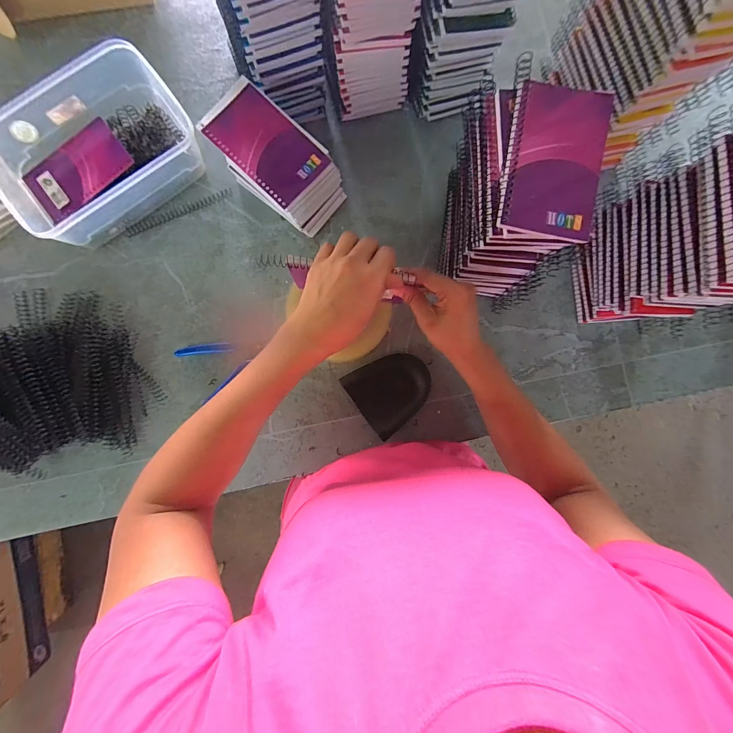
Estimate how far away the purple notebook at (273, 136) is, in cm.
36.9
